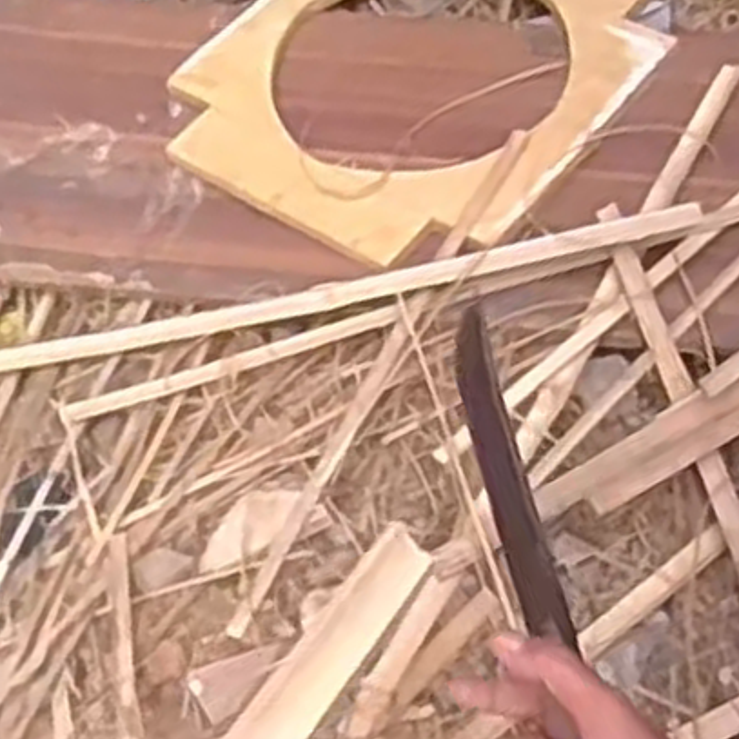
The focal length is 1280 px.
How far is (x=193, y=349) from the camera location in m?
1.241

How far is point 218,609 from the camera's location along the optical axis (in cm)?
110.4

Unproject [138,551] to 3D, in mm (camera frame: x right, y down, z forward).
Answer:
(-196, 156, 1125)

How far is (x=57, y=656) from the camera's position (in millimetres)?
1098

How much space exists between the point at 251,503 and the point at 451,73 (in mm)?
525

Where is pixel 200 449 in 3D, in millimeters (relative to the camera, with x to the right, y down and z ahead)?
(-152, 73, 1185)

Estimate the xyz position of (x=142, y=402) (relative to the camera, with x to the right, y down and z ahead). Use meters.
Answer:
(-0.209, 0.030, 1.217)

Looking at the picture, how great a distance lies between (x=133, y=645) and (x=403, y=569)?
0.640 m

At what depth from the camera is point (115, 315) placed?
1.305 metres

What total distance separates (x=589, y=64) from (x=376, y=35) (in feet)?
0.818

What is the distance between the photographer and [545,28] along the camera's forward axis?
1391 mm

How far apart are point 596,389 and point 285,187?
0.387 metres

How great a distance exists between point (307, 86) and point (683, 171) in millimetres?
414

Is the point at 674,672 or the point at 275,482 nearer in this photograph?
the point at 674,672

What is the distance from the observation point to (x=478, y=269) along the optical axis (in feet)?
3.886

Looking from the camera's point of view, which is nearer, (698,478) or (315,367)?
(698,478)

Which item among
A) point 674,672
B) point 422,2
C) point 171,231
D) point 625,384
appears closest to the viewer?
point 674,672

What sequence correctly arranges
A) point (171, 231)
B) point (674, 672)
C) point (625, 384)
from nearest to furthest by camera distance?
point (674, 672) < point (625, 384) < point (171, 231)

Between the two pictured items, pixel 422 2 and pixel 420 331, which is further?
pixel 422 2

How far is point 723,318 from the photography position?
3.668 ft

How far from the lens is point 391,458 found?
1172 millimetres

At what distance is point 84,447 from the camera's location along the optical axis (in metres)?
1.202

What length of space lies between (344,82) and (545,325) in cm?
38.7
